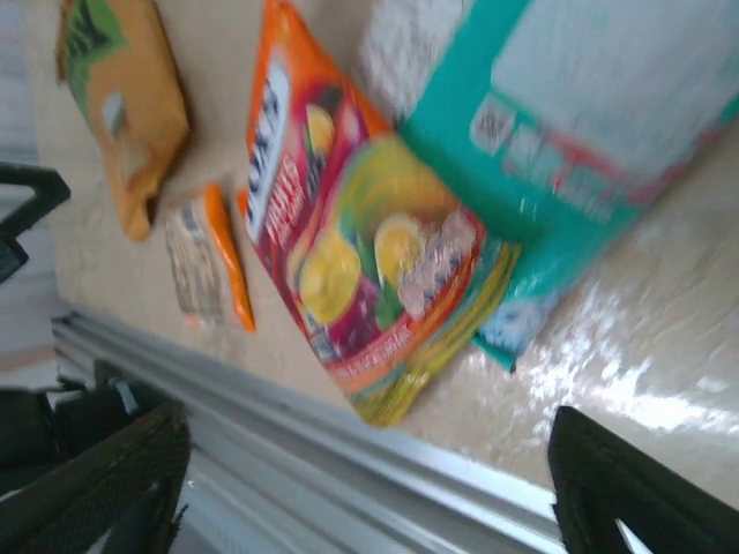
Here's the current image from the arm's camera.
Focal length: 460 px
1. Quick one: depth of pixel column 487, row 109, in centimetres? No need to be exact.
roughly 14 centimetres
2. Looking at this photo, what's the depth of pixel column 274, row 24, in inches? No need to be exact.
roughly 8 inches
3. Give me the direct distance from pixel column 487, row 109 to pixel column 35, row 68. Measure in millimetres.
roughly 654 millimetres
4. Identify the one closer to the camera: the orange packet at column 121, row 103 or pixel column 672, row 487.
pixel column 672, row 487
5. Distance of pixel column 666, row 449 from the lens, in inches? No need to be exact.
roughly 6 inches
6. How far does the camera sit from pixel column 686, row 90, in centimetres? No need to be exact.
roughly 11 centimetres
